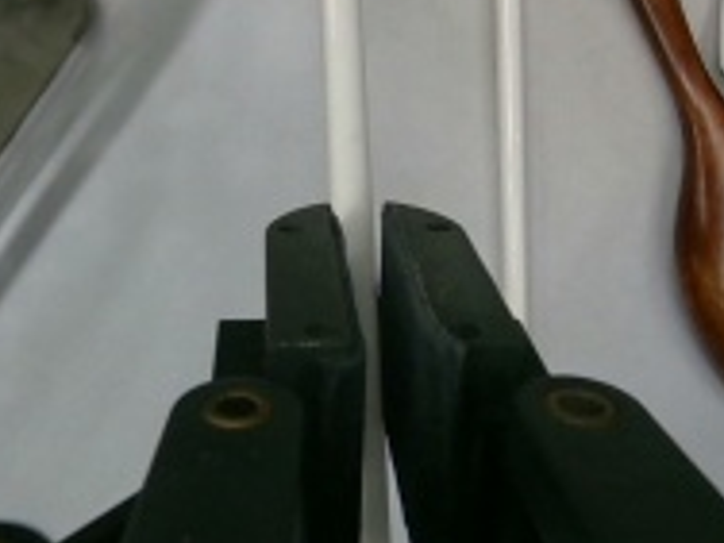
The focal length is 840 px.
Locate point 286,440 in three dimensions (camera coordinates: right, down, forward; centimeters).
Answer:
(-0.6, 1.3, 6.5)

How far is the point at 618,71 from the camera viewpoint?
206mm

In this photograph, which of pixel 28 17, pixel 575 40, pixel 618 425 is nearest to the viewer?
pixel 618 425

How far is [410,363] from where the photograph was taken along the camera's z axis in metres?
0.08

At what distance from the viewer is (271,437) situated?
0.213 ft

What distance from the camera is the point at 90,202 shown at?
0.21 metres

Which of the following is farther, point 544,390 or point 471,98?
point 471,98

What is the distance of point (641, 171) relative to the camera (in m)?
0.20

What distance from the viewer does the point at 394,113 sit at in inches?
8.21

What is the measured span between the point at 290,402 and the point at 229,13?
0.549ft

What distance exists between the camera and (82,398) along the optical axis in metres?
0.21

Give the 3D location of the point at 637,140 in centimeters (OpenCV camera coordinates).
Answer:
(6.5, -3.2, 20.4)

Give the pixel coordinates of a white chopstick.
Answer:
[340, 44]

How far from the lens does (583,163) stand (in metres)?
0.20

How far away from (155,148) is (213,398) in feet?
0.51

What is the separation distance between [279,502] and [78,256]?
0.549ft

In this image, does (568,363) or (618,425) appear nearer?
(618,425)

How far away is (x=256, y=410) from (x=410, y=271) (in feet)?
0.08
